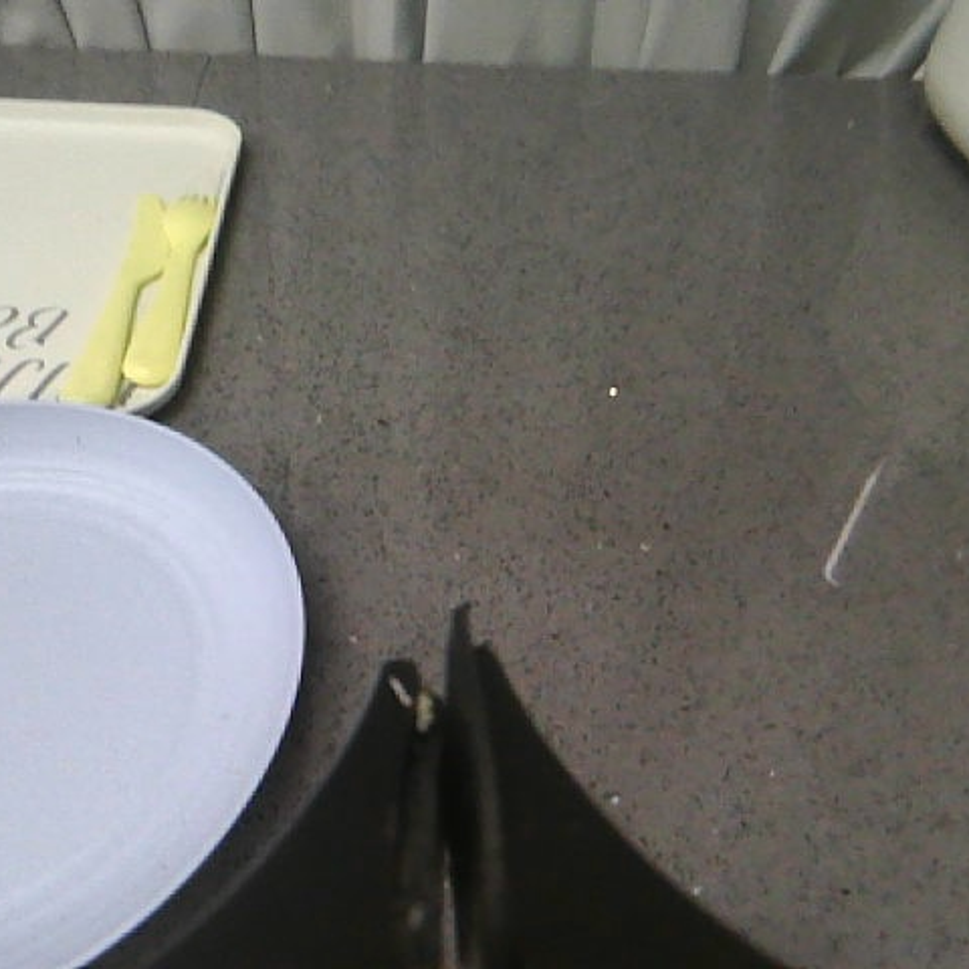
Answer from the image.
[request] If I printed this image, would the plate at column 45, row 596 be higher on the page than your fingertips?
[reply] yes
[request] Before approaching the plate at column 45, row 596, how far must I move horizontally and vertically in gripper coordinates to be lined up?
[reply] left 14.1 centimetres, down 10.2 centimetres
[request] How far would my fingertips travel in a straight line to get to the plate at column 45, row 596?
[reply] 28.2 centimetres
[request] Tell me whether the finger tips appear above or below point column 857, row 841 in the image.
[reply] above
